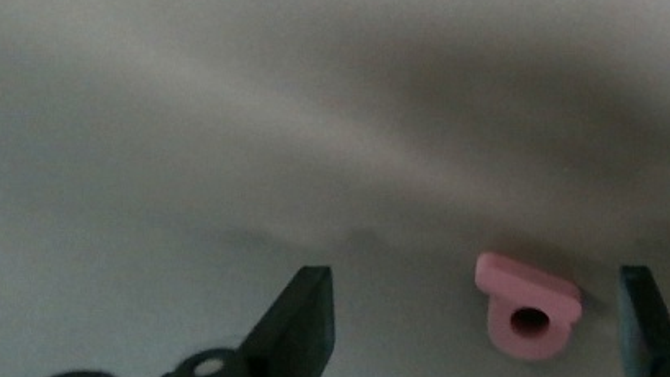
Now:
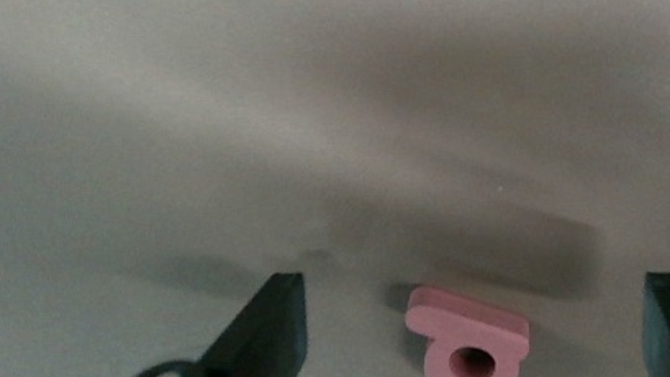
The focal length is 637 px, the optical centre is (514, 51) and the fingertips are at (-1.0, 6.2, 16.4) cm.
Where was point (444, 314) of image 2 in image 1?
[505, 276]
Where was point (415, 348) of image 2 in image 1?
[481, 305]
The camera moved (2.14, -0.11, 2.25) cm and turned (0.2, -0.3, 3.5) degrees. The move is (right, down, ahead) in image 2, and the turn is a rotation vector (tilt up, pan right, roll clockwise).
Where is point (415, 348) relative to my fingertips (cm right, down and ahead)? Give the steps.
Match in image 1: (481, 305)
Lens distortion: small
Without the rotation = (481, 305) rotated by (-0.2, 0.3, -3.5) degrees = (500, 309)
Parallax in x = 500 − 415 = 85 px
Pixels from centre = 500 − 514 = -14 px
Depth = (focal length × move right − pixels from centre × move ahead) / parallax = (637 × 2.14 − (-14) × 2.25) / 85 = (1363.18 − (-31.5)) / 85 = 1394.68 / 85 = 16.4 cm
Right of the camera = (x − centre x) × depth / focal length = (415 − 514) × 16.4 / 637 = -2.5 cm
Down from the camera = (y − centre y) × depth / focal length = (348 − 51) × 16.4 / 637 = 7.6 cm
Offset = (right, down, depth) − fingertips = (-2.5, 7.6, 16.4) − (-1.0, 6.2, 16.4) = (-1.5, 1.4, 0.0) cm
Between the fingers? maybe
